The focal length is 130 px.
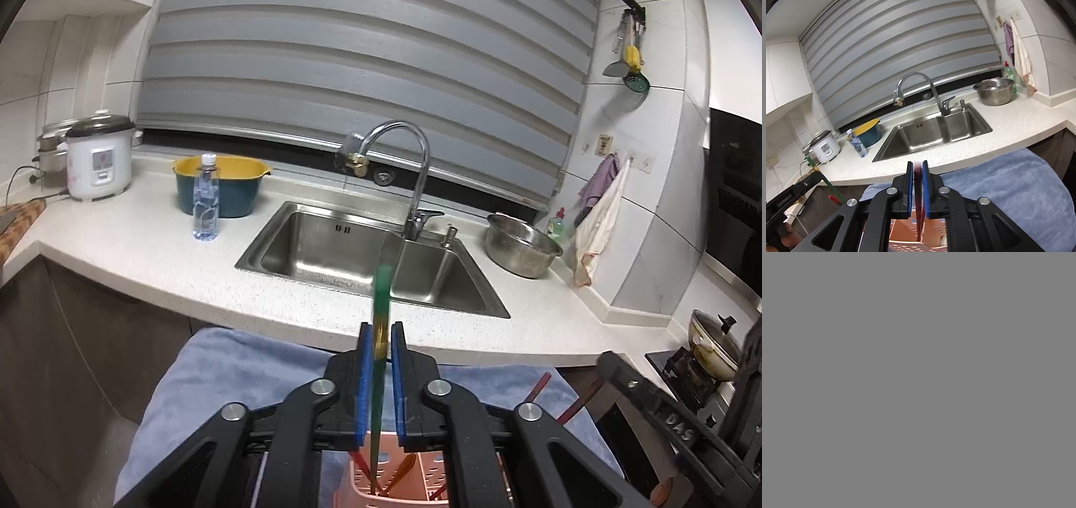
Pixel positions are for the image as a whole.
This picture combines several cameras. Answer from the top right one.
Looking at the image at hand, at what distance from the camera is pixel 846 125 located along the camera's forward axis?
116.0 cm

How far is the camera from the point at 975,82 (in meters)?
0.890

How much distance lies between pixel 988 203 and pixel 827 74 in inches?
54.26

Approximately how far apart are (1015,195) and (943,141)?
67.5cm

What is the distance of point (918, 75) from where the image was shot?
0.702m

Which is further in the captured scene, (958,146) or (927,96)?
(927,96)

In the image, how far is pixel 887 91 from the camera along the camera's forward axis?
0.960 meters

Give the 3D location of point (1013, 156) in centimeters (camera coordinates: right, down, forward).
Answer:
(30.6, 9.6, 33.8)

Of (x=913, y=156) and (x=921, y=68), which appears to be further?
(x=921, y=68)

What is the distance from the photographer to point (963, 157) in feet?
1.305

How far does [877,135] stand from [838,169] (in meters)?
0.350

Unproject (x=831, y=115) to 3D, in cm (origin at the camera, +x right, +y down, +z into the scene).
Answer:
(-92.9, -12.1, 110.2)

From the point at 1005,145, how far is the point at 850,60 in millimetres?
1171

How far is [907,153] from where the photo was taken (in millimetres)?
550

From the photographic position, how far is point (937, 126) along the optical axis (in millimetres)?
883

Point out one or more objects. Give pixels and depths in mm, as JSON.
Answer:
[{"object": "towel", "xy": [1000, 191], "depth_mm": 263}, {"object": "dark red chopstick", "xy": [917, 173], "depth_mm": 110}]

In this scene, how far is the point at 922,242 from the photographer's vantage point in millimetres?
127

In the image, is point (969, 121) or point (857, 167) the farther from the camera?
point (969, 121)
